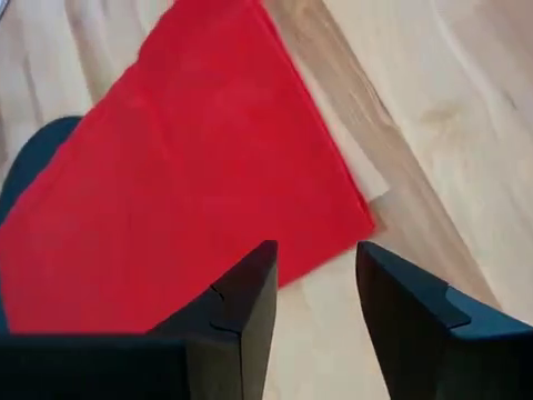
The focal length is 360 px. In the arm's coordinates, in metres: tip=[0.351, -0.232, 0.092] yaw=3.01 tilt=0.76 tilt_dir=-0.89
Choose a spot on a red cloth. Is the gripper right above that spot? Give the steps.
Red cloth: at (197, 170)
Going straight down, the gripper lands at: (412, 257)
Error right in the picture ≈ -0.149 m
Error up in the picture ≈ 0.060 m
Picture right, in the arm's axes = (cos(yaw), sin(yaw)) = (cos(3.01), sin(3.01)) = (-0.991, 0.131)
Picture up, in the arm's axes = (-sin(yaw), cos(yaw)) = (-0.131, -0.991)
Move = error right × picture right + error up × picture up = -0.149 × (-0.991, 0.131) + 0.060 × (-0.131, -0.991) = (0.140, -0.079) m
Target = tip + move = (0.351, -0.232) + (0.140, -0.079) = (0.491, -0.311) m
Length of the move = √(0.140² + (-0.079)²) = 0.161 m
Lined up (within 0.02 m)? 0.161 ≥ 0.02, so no
